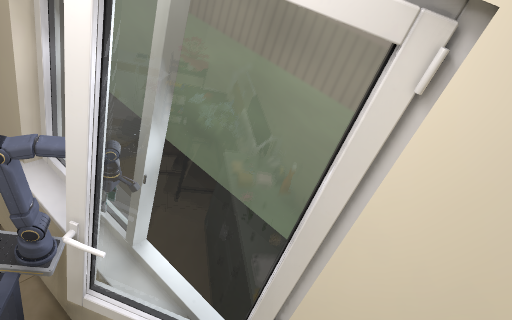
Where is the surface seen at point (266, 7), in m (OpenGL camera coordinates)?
(0.079, 1.145, -2.643)

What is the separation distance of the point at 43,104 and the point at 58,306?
1.26 meters

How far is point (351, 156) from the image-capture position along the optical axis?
69.5 centimetres

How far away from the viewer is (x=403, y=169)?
594mm

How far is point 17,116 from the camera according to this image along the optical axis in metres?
1.60

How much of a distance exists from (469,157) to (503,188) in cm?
6.3

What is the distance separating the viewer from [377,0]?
546 mm

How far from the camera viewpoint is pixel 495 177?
51.5 centimetres

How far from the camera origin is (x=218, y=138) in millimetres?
3392

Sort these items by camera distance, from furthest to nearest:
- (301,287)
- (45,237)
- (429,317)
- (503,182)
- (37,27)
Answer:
(37,27) > (45,237) > (301,287) > (429,317) > (503,182)

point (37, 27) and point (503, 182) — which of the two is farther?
point (37, 27)

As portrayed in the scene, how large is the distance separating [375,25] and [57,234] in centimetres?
178.3

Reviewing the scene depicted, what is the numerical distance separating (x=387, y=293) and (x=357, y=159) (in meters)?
0.27

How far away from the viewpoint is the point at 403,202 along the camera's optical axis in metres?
0.61

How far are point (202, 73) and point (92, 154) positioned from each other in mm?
2498

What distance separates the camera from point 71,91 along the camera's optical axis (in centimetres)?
77.5

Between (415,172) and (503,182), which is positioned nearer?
(503,182)

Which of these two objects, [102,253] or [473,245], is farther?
[102,253]

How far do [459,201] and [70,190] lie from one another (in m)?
0.91

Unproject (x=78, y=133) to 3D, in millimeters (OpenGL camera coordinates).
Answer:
(-420, 63, -833)

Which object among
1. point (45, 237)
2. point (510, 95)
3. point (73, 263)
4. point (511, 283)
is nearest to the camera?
point (510, 95)

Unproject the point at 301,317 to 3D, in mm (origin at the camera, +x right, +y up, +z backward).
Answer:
(111, -385, -860)

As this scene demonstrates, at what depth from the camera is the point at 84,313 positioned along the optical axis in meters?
1.89
